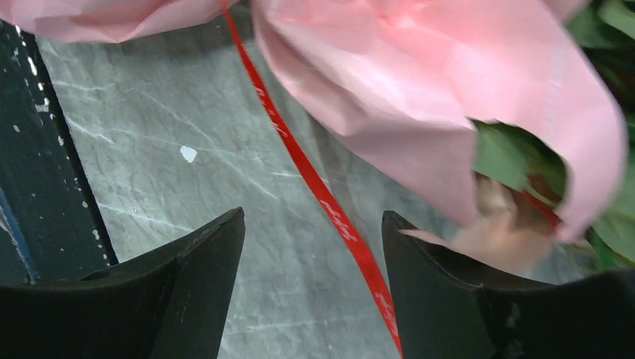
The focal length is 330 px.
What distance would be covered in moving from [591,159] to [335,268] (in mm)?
132

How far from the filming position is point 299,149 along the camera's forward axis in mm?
171

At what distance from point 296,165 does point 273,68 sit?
6.7 centimetres

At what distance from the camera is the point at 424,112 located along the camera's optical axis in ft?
0.31

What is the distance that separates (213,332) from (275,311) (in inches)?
3.92

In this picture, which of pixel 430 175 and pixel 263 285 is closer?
pixel 430 175

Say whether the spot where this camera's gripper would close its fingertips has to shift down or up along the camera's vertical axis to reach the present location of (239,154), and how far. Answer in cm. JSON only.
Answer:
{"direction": "up", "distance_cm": 3.2}

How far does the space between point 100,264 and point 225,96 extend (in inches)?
5.78

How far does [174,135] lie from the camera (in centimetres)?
18.1

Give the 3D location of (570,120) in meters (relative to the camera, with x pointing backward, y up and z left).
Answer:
(-0.090, 0.016, -0.069)

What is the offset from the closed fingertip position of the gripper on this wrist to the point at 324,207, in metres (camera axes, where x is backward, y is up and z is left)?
(-0.028, 0.003, -0.006)

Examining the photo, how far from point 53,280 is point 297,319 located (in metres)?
0.17

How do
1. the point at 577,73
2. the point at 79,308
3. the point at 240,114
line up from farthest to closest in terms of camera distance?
the point at 240,114, the point at 577,73, the point at 79,308

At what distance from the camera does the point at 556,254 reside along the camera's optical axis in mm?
164

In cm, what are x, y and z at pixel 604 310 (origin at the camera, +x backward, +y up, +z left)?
(-3.5, -1.4, -3.1)

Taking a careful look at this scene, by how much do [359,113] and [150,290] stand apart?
0.07m

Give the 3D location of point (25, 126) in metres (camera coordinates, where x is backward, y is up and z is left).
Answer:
(-0.195, 0.031, 0.180)

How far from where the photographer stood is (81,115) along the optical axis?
18.7cm

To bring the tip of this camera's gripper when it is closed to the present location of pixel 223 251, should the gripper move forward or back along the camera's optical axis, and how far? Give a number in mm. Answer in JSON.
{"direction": "back", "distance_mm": 30}

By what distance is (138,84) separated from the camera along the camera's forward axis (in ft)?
0.58

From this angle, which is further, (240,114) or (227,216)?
(240,114)

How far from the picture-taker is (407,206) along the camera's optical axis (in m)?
0.17

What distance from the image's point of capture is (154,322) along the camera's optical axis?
71 mm

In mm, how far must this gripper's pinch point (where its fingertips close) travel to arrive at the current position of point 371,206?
40

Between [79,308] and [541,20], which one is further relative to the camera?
[541,20]

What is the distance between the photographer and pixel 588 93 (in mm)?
89

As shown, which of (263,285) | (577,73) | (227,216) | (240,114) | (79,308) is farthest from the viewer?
(263,285)
